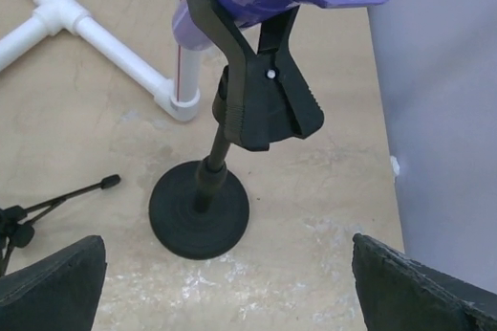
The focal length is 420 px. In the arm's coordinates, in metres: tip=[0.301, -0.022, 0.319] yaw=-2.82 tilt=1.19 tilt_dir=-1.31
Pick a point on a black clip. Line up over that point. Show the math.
Black clip: at (267, 111)
Spot straight below the gripper: (189, 304)
Gap right in the image ~ 0.015 m
Gap up in the image ~ 0.056 m
Image right, in the arm's axes = (cos(yaw), sin(yaw)) = (cos(-2.82), sin(-2.82)) = (-0.949, -0.316)
Image up, in the arm's axes = (-sin(yaw), cos(yaw)) = (0.316, -0.949)
Move = gap right * image right + gap up * image up = 0.015 * (-0.949, -0.316) + 0.056 * (0.316, -0.949) = (0.003, -0.058) m
Target = tip + move = (0.301, -0.022) + (0.003, -0.058) = (0.304, -0.080) m
Distance to move = sqrt(0.003**2 + (-0.058)**2) = 0.058 m
Lined up before the move (within 0.02 m)? 0.058 >= 0.02, so no
